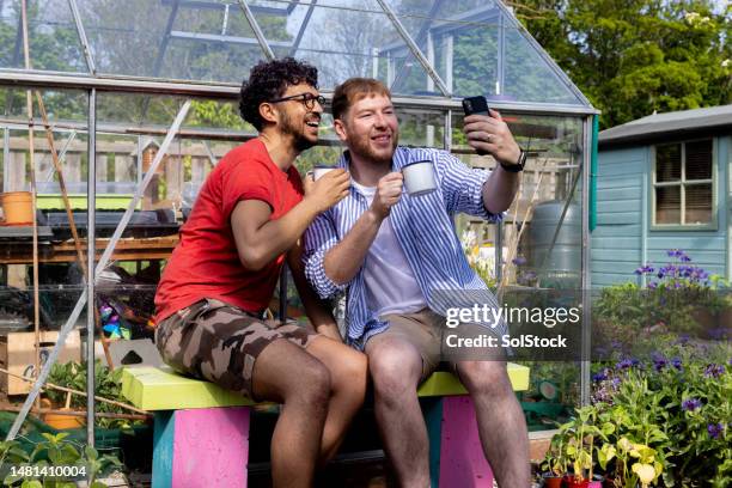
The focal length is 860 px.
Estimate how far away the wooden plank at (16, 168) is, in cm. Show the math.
Edges: (15, 151), (14, 190)
Actual size ≈ 18.7 cm
Apparent size = √((15 − 14)² + (190 − 151)²) = 39 px
Depth = focal length × actual size ÷ apparent size = 860 × 18.7 ÷ 39 = 412.4 cm
